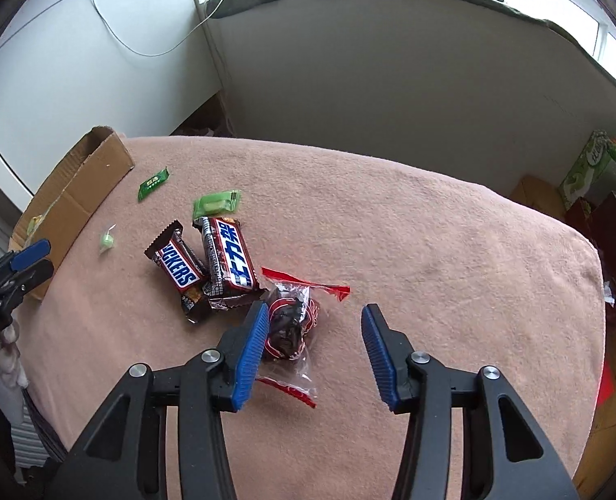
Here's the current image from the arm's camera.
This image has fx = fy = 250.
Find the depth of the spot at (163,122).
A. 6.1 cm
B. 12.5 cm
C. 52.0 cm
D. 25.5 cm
C
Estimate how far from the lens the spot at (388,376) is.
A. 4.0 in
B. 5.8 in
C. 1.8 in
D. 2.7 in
D
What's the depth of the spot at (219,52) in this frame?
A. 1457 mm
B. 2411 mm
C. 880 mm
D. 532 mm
D
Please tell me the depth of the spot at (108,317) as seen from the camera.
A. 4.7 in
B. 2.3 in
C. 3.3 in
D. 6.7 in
D
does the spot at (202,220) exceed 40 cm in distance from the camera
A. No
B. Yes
A
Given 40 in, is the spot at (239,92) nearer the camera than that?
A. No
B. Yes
B
